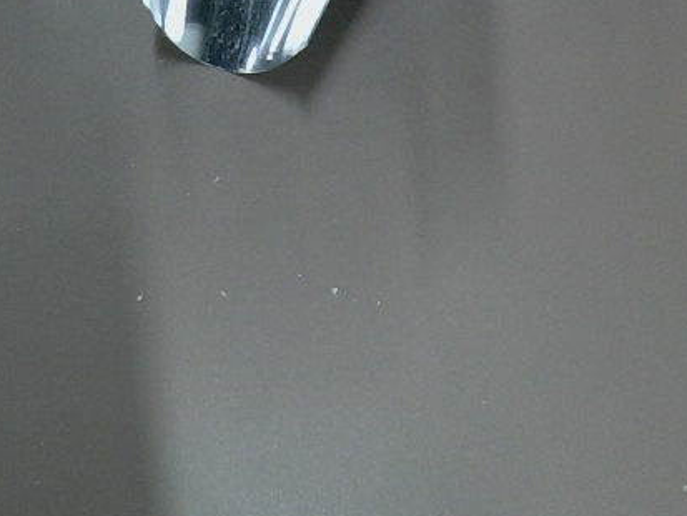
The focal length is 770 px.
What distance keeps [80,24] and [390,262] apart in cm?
16.3

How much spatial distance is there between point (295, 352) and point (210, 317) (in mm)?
40

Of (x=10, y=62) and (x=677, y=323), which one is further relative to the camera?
(x=677, y=323)

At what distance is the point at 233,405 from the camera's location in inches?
12.97

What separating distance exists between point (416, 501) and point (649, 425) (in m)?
0.107

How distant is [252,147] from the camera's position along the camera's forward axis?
326 millimetres

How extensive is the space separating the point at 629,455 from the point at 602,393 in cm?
3.0

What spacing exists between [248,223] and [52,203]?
0.274 feet

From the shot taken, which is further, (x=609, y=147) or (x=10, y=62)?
(x=609, y=147)

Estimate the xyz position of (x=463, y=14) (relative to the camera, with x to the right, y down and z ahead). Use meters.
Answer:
(0.049, -0.101, 0.332)

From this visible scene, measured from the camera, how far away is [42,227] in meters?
0.320

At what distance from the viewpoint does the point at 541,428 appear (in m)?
0.341

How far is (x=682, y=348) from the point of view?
34.5 cm

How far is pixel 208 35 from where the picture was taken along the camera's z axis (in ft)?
1.023

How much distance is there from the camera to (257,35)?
310 mm

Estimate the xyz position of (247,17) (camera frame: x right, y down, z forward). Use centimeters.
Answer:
(-3.9, -9.6, 31.0)

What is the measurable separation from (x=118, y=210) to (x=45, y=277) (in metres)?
0.043

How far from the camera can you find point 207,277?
32.6 centimetres

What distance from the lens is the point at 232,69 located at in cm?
31.5

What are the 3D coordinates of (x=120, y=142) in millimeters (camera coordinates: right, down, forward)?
(-94, -49, 321)
